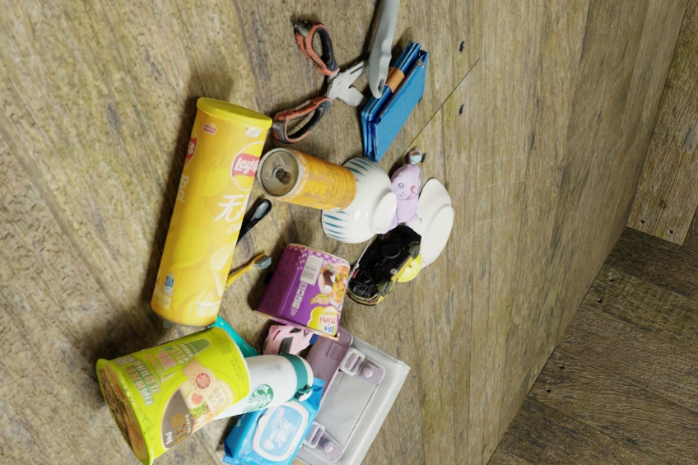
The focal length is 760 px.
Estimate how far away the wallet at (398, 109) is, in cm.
99.7
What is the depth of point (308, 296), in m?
0.890
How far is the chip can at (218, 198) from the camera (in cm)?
73.0
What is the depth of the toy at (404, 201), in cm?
114.3
